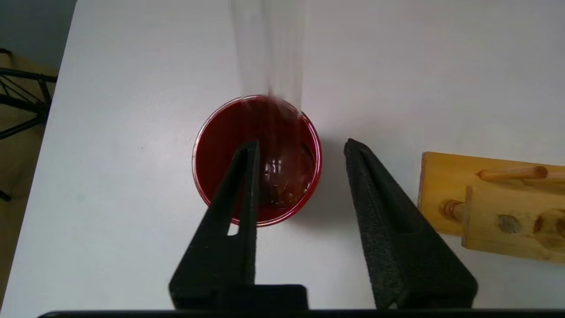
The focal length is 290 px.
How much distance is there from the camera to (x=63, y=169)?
0.306 metres

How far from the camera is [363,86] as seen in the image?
26.4 centimetres

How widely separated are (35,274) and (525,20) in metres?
0.529

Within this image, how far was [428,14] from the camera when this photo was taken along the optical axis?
26.2 cm

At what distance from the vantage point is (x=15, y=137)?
4.380 feet

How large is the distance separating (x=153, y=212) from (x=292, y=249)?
14.2cm

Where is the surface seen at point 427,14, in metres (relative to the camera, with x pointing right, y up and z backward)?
(0.137, 0.132, -0.262)

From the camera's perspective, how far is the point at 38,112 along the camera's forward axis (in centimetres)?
124.4

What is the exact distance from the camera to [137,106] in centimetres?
30.2

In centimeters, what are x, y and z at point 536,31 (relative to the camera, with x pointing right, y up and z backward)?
(22.0, 10.8, -24.3)

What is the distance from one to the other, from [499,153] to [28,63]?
1870mm

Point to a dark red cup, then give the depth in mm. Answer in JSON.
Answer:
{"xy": [220, 133], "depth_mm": 186}

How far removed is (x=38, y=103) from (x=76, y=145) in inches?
50.70

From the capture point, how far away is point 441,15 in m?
0.259

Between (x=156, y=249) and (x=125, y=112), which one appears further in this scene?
(x=125, y=112)

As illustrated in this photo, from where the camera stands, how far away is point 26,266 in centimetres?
29.7

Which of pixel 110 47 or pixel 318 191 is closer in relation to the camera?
pixel 318 191

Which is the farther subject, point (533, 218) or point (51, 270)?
point (51, 270)
